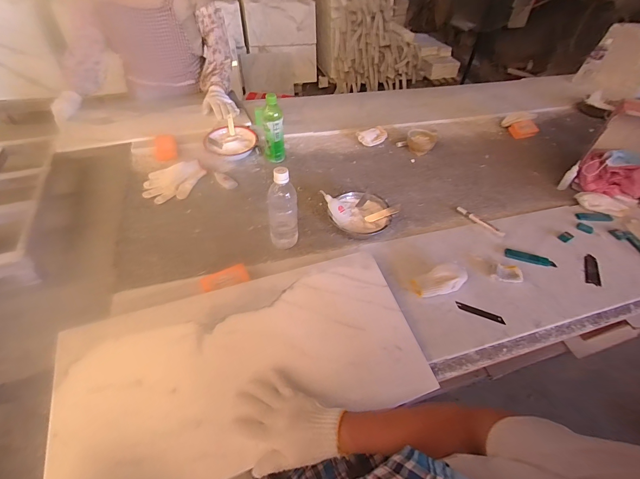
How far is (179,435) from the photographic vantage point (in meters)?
0.474

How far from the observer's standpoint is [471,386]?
126.5 cm

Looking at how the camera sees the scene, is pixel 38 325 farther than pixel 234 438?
Yes

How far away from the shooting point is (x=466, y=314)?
650 millimetres

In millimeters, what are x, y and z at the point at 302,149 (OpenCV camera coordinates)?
(-57, -302, 1030)

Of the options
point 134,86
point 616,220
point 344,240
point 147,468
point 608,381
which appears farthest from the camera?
point 608,381

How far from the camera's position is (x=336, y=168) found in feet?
3.167

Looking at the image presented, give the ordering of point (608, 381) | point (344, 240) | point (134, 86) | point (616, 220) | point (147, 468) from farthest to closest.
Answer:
point (608, 381), point (134, 86), point (616, 220), point (344, 240), point (147, 468)

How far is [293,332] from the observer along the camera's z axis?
0.567m

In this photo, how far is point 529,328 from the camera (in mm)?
631

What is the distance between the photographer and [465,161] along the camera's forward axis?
1066 millimetres

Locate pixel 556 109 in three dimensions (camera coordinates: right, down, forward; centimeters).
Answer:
(103.2, -56.9, 133.6)

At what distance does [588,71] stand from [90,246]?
283.4 centimetres

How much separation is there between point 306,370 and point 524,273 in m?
0.563

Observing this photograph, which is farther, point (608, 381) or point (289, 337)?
point (608, 381)

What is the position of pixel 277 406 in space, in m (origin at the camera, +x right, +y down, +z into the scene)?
(-0.066, 0.262, 0.481)

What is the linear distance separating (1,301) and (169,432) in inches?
66.37

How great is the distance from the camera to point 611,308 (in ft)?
2.274

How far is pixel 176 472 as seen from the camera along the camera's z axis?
1.471 feet

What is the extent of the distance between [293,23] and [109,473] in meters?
2.810

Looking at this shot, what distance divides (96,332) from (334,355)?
1.431ft

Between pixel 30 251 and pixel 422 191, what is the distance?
6.312 ft
